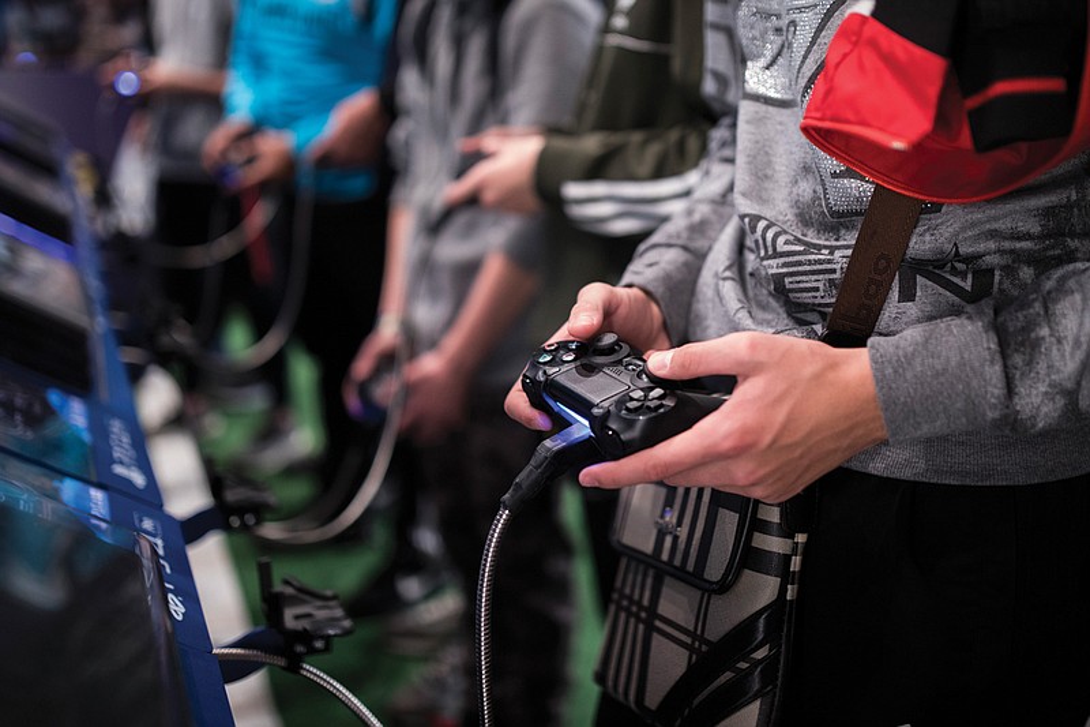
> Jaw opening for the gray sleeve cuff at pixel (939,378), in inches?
About 3.7 in.
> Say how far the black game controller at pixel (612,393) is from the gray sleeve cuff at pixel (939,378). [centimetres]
Around 24.4 cm, point to point.
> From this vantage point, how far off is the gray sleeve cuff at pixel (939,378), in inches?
Depth: 46.9 in.
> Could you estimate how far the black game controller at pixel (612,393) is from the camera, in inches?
Approximately 46.8 in.
